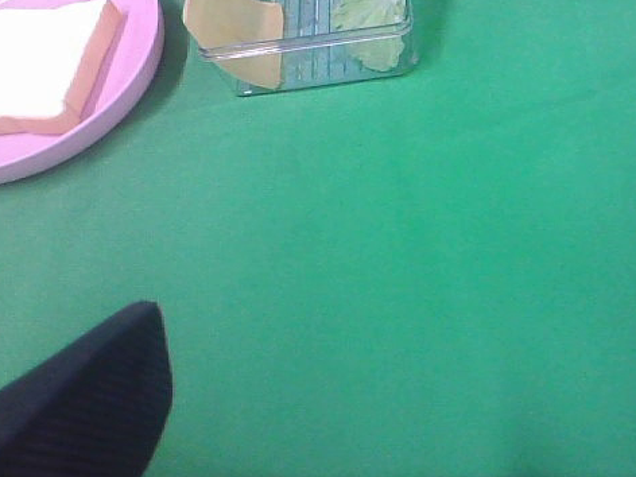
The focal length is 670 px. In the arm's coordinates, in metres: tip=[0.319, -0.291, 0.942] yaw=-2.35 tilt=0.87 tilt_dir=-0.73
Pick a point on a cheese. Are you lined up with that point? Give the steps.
Cheese: pixel (233, 26)
Going straight down, the gripper lands at: (432, 459)
Error right in the image: about -0.124 m
Error up in the image: about 0.264 m
Image right, in the arm's axes = (cos(yaw), sin(yaw)) = (cos(-2.35), sin(-2.35)) = (-0.703, -0.711)
Image up, in the arm's axes = (-sin(yaw), cos(yaw)) = (0.711, -0.703)
Move = error right * image right + error up * image up = -0.124 * (-0.703, -0.711) + 0.264 * (0.711, -0.703) = (0.275, -0.097) m
New position = tip + move = (0.319, -0.291) + (0.275, -0.097) = (0.594, -0.388) m
Length of the move = sqrt(0.275^2 + (-0.097)^2) = 0.292 m
Lined up (within 0.02 m)? 0.292 >= 0.02, so no
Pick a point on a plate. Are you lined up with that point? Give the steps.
Plate: pixel (132, 53)
Going straight down, the gripper lands at: (432, 459)
Error right in the image: about -0.203 m
Error up in the image: about 0.266 m
Image right, in the arm's axes = (cos(yaw), sin(yaw)) = (cos(-2.35), sin(-2.35)) = (-0.703, -0.711)
Image up, in the arm's axes = (-sin(yaw), cos(yaw)) = (0.711, -0.703)
Move = error right * image right + error up * image up = -0.203 * (-0.703, -0.711) + 0.266 * (0.711, -0.703) = (0.332, -0.043) m
New position = tip + move = (0.319, -0.291) + (0.332, -0.043) = (0.651, -0.334) m
Length of the move = sqrt(0.332^2 + (-0.043)^2) = 0.335 m
Lined up (within 0.02 m)? 0.335 >= 0.02, so no
